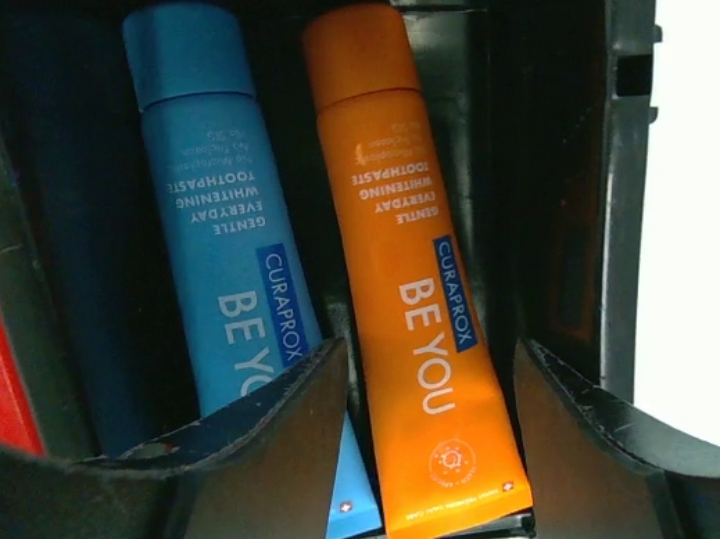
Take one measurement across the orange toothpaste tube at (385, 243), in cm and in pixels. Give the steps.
True size ~ 14.5 cm
Edge pixels: (324, 16), (462, 528)
Size in the image = sqrt((462 - 324)**2 + (528 - 16)**2) = 530 px
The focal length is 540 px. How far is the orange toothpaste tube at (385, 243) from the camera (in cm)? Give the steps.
Depth = focal length * true size / size in the image = 540 * 14.5 / 530 = 14.8 cm
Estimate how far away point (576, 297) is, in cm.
11.9
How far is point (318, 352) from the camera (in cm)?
12.8
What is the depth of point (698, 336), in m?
0.222
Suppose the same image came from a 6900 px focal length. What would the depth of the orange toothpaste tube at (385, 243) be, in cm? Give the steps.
Depth = focal length * true size / size in the image = 6900 * 14.5 / 530 = 188.8 cm
